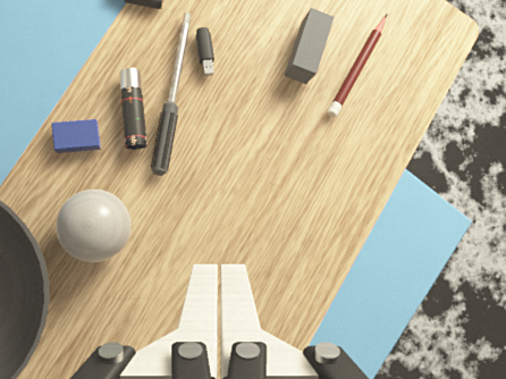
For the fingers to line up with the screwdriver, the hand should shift 4.0 cm left.
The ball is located 22.3 cm from the end effector's fingertips.
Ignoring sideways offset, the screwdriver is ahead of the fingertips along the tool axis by 28.5 cm.
